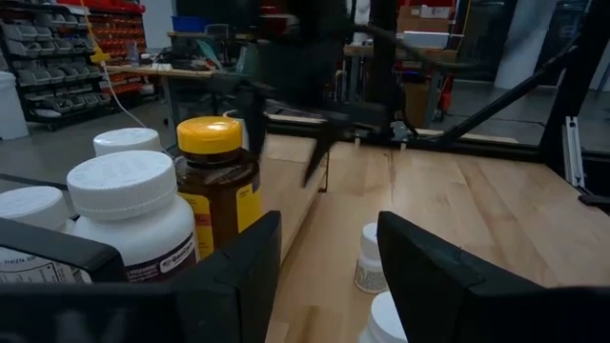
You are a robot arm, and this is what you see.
Prompt: distance camera the spot at (110, 19)
Answer in centimeters.
Response: 397 centimetres.

Prompt: What's the z-distance of the yellow cap seen at (210, 136) from the camera in centimeters?
Response: 21 centimetres.

Prompt: Estimate depth: the spot at (432, 33). Answer in centimeters.
Response: 231 centimetres.

